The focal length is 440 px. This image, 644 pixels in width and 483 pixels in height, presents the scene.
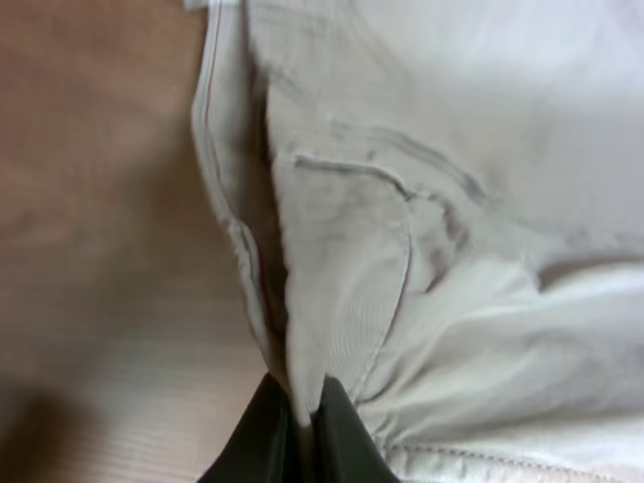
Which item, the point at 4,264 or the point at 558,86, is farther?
the point at 558,86

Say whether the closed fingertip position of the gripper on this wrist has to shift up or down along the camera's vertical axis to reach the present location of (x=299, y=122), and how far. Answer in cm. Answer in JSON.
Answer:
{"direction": "up", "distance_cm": 11.7}

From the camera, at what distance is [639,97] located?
0.406 meters

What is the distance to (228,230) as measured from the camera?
30.0 centimetres

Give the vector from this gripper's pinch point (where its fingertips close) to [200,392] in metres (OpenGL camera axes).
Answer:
(-0.082, -0.074, -0.211)

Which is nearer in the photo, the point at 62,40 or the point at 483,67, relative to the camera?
the point at 62,40

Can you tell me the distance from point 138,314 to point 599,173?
403mm

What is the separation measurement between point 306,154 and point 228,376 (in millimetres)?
167

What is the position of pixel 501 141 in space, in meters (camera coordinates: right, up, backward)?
(0.149, 0.083, -0.369)

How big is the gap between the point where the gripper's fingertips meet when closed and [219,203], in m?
0.223

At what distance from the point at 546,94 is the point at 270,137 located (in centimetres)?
24.7

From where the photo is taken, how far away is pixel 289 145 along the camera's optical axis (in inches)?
11.67

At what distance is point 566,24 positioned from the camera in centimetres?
37.4

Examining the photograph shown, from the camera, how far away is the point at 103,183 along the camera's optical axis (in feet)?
0.910

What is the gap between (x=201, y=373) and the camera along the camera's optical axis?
30.5 cm

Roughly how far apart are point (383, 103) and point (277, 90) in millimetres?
83

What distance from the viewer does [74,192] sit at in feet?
0.893

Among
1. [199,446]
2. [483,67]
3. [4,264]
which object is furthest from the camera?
[483,67]

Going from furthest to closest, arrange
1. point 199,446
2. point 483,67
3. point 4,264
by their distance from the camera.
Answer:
point 483,67, point 199,446, point 4,264

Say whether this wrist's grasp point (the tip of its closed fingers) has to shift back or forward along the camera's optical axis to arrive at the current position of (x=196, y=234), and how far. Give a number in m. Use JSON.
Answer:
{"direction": "forward", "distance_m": 0.203}

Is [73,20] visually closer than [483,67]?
Yes

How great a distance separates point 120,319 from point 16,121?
0.460 ft

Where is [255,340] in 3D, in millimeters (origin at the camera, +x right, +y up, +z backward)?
(-48, -71, -313)

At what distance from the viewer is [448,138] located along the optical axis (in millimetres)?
351

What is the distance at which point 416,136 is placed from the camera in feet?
1.110

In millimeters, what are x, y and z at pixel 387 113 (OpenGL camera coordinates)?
(49, 97, -331)

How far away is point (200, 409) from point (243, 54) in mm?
251
